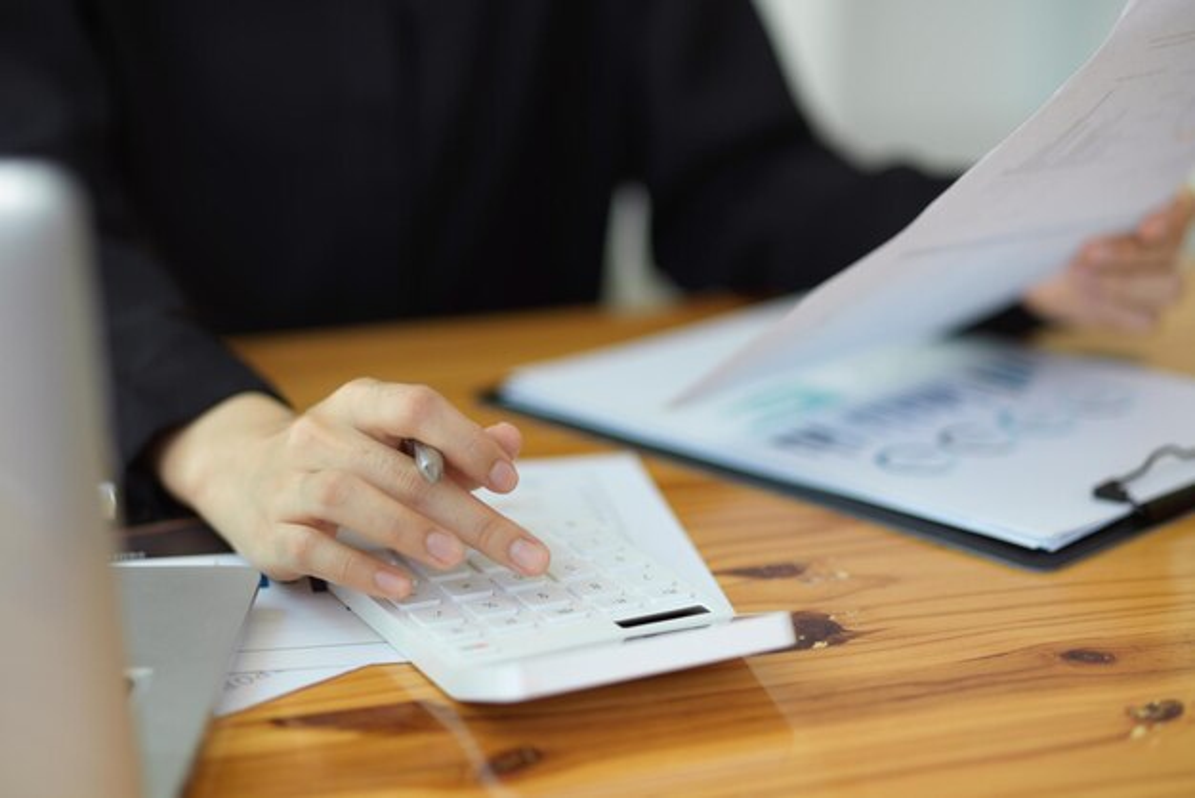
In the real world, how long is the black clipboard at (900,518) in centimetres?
28.8 centimeters.

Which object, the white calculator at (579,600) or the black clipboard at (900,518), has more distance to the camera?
The black clipboard.

